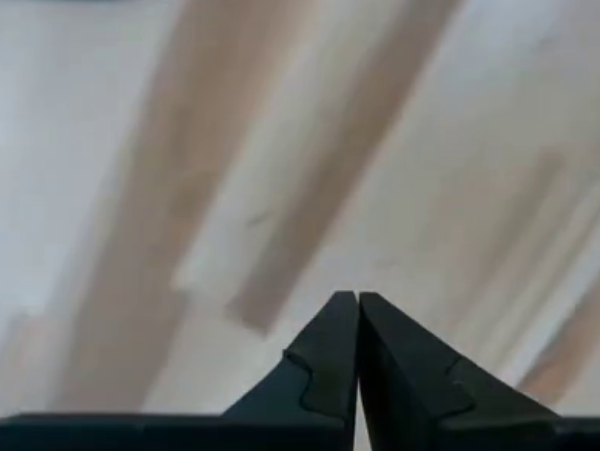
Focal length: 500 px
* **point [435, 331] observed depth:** 182 millimetres
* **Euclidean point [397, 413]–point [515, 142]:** 124 millimetres
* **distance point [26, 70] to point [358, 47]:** 129 millimetres
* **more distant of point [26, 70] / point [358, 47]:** point [26, 70]
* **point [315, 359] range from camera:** 73 millimetres
